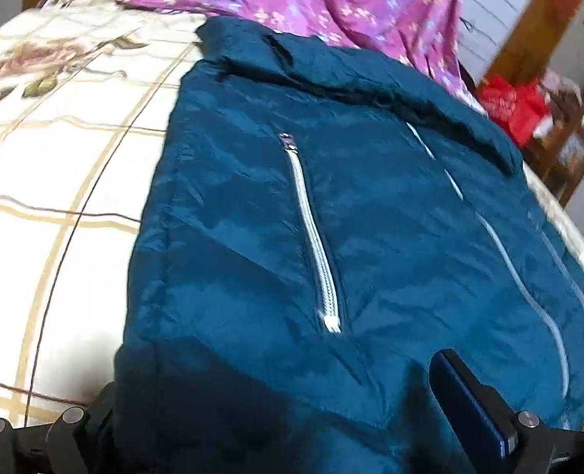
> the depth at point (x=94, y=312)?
That's 116 millimetres.
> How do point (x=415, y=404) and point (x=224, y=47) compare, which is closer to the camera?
Point (x=415, y=404) sits closer.
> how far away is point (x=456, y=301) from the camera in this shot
It's 152 millimetres away.
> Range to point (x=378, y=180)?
Somewhere near 220 millimetres.
